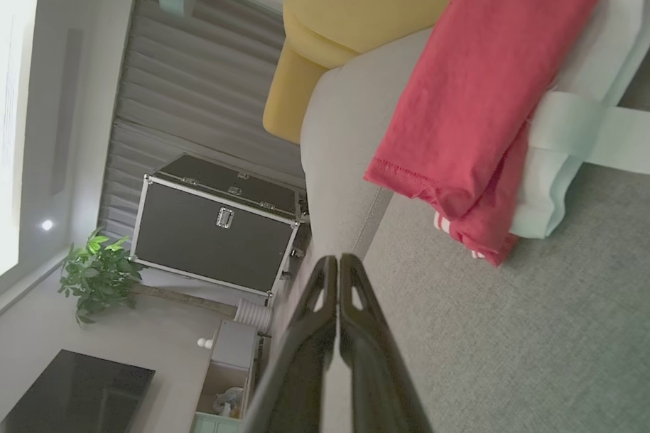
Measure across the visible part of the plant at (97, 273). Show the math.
Physical size ≈ 61.5 cm
Opposite edges: (83, 247), (115, 307)
Size in pixels = √((115 − 83)² + (307 − 247)²) = 68 px
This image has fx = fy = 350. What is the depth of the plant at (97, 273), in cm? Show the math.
Depth = focal length × physical size / size in pixels = 350 × 61.5 / 68 = 316.5 cm
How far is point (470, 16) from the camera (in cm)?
19.3
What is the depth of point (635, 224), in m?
0.13
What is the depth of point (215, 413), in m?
2.62
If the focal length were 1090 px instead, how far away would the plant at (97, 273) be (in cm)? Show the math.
Depth = focal length × physical size / size in pixels = 1090 × 61.5 / 68 = 985.8 cm
